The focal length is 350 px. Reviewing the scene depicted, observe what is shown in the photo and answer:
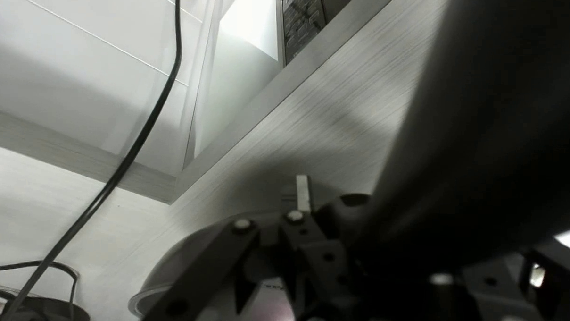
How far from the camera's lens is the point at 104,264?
1.661 feet

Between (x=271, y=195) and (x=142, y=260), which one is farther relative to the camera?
(x=142, y=260)

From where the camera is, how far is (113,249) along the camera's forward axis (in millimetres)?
468

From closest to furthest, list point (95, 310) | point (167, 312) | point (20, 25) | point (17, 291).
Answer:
point (167, 312) < point (20, 25) < point (17, 291) < point (95, 310)

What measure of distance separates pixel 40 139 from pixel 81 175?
0.049 m

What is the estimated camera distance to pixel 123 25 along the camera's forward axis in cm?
53.7

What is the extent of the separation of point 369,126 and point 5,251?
19.71 inches

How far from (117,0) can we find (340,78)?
0.475 metres

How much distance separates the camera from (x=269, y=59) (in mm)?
755

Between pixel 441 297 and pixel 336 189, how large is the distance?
280mm

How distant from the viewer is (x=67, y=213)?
0.395m

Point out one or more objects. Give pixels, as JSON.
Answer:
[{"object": "handle", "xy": [483, 129]}]

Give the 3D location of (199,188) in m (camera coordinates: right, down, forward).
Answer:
(-0.090, 0.029, 0.363)

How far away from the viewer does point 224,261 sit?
0.100 metres

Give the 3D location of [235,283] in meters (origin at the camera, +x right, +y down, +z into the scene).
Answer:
(-0.014, 0.035, 0.098)

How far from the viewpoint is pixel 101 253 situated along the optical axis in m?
0.477

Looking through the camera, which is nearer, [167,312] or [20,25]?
[167,312]

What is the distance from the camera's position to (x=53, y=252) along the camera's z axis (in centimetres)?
37.2
